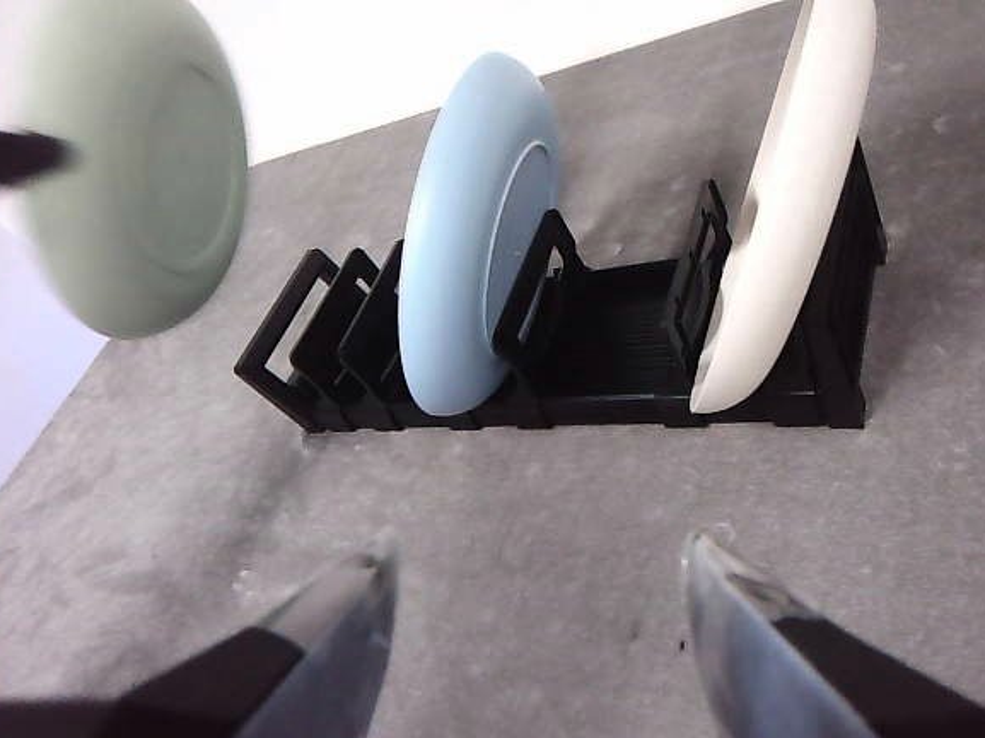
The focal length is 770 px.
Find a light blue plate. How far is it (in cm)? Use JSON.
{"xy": [487, 175], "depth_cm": 35.4}
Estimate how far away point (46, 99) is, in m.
0.297
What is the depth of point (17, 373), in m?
0.828
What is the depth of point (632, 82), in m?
0.655
